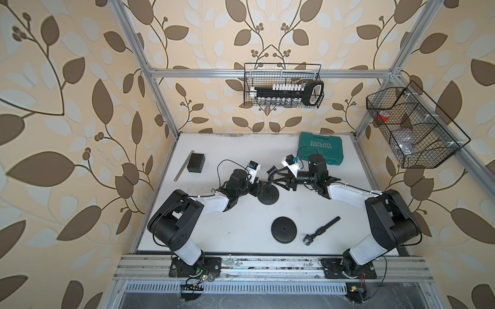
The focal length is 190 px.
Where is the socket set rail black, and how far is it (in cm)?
(278, 94), 85.6 cm
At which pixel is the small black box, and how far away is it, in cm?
(196, 164), 102.8 cm
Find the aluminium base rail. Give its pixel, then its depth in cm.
(126, 267), 76.5 cm
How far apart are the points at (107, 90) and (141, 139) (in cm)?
26.2
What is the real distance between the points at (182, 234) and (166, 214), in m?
0.069
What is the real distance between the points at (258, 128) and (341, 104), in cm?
51.3
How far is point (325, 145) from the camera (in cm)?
110.1
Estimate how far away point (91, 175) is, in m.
0.634
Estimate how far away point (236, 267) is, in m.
0.761
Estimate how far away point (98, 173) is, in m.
0.653
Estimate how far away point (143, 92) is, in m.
0.936
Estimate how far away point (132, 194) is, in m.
0.847
